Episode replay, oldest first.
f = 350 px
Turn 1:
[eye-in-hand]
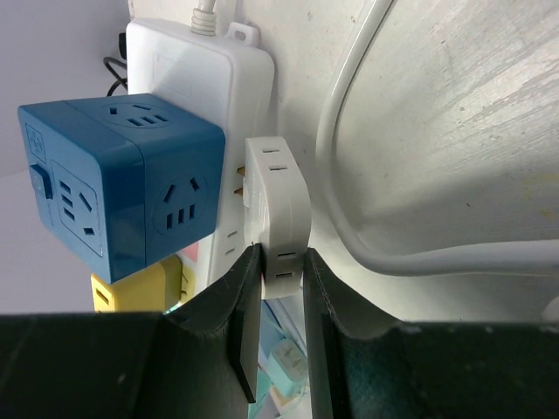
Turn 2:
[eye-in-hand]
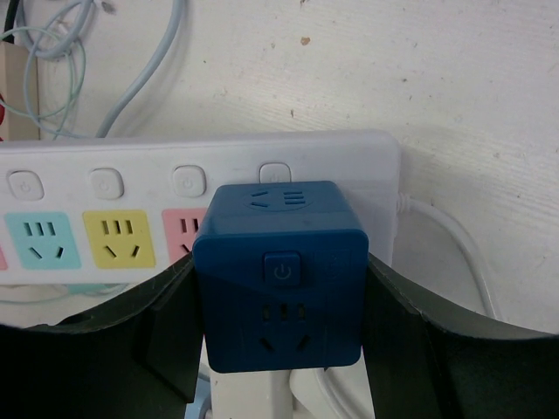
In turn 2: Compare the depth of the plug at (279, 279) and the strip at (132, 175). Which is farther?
strip

